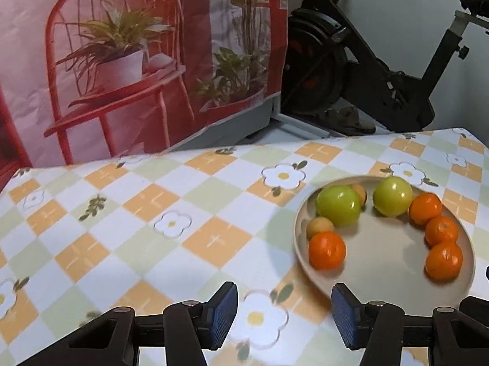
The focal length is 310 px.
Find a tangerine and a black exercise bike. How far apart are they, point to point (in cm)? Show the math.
Tangerine: pixel (327, 245), depth: about 28.2 cm
Black exercise bike: pixel (320, 74), depth: about 123.7 cm
Difference in the image plane: about 64.6 cm
Depth difference = 123.7 - 28.2 = 95.5 cm
Distance = sqrt(difference in the image plane^2 + depth difference^2) = sqrt(64.6^2 + 95.5^2) = 115.3 cm
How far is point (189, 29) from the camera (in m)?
0.771
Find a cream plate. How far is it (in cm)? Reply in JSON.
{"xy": [387, 251], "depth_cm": 31.6}
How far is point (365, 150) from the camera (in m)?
0.466
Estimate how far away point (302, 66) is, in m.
1.248
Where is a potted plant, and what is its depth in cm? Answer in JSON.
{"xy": [118, 41], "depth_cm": 61.0}
